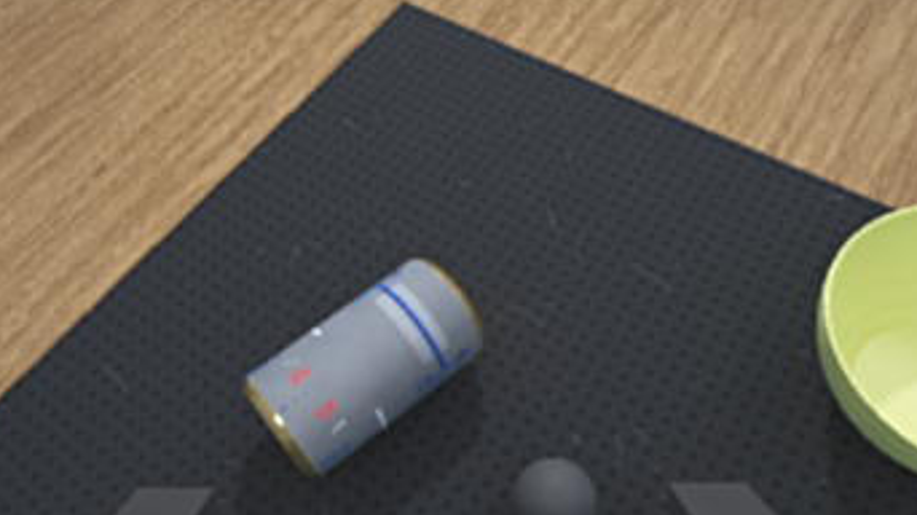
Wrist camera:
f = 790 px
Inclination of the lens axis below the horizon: 57 deg
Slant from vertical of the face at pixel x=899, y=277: 35 deg
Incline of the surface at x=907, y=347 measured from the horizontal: 0 deg
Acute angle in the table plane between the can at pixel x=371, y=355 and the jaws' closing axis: 39 deg
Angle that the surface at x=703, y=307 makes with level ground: 0 deg
